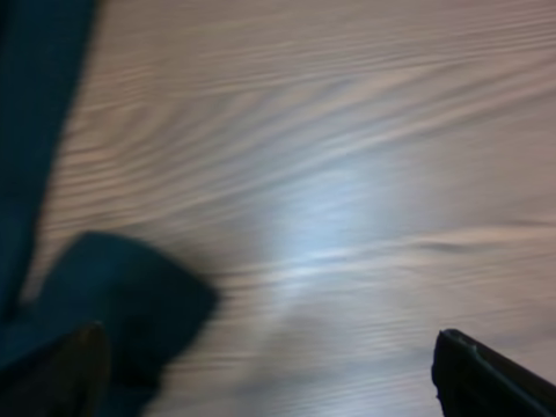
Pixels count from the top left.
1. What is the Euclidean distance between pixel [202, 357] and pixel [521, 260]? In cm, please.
Best guess: 22.4 cm.
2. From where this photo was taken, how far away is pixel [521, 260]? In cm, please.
Around 25.7 cm.
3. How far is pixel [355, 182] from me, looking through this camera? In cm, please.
Roughly 25.9 cm.
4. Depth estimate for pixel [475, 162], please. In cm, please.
About 26.5 cm.
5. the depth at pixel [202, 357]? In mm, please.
Depth: 239 mm.
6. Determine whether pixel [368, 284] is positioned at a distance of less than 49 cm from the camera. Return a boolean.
True
